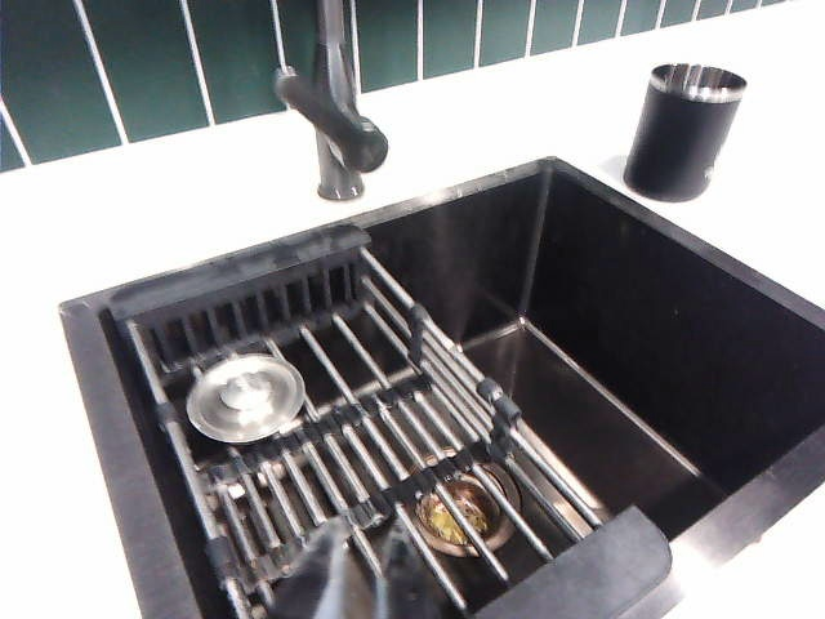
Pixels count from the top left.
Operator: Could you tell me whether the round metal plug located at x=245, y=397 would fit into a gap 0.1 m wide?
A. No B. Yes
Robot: B
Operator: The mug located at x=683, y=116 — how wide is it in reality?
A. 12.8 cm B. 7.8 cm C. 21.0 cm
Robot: B
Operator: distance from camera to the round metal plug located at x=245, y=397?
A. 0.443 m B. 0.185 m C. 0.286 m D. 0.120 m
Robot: A
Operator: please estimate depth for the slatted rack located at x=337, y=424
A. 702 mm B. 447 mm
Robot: B
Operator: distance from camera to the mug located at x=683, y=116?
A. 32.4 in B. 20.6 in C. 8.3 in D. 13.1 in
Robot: B
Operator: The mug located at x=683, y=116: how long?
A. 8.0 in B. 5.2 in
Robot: B
